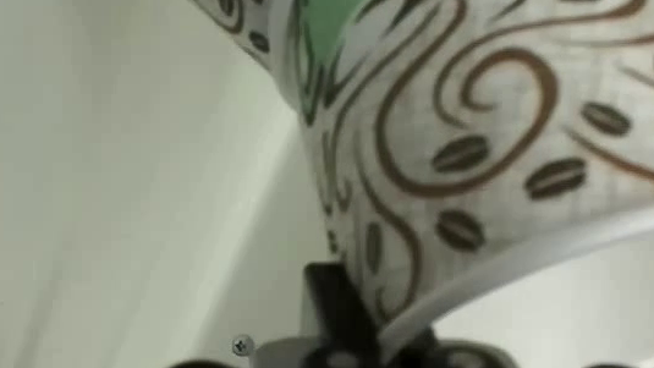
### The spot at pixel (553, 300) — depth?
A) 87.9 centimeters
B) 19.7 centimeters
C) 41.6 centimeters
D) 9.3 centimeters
B

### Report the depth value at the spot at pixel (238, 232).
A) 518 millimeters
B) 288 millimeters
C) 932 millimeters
A

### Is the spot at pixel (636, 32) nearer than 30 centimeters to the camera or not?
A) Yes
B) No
A

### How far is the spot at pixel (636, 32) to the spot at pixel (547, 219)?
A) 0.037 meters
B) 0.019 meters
A

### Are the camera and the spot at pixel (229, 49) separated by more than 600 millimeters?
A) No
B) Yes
A

